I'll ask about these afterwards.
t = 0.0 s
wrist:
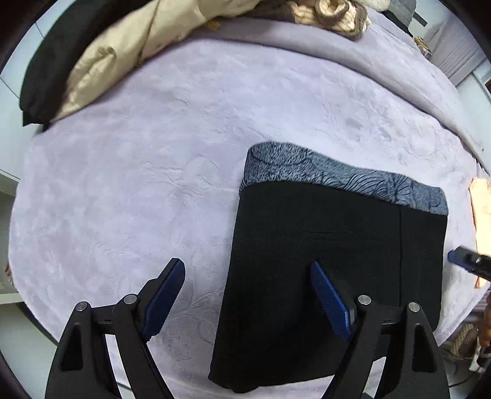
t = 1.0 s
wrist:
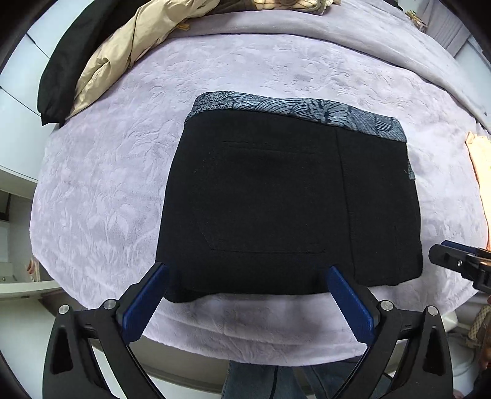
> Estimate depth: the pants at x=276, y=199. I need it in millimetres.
135 millimeters.
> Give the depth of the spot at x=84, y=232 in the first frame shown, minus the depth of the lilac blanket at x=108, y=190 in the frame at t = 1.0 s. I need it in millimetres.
-66 millimeters.
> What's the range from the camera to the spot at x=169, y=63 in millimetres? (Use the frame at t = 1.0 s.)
249 millimeters.
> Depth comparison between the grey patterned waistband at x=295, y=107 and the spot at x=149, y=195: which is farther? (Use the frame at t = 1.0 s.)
The spot at x=149, y=195.
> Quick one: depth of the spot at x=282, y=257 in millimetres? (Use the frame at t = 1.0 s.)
127 millimeters.
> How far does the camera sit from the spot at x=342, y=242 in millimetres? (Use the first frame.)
124 millimeters.
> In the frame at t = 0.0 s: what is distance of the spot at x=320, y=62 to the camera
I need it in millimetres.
234 millimeters.
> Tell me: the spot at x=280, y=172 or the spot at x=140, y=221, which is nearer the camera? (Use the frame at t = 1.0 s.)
The spot at x=280, y=172.
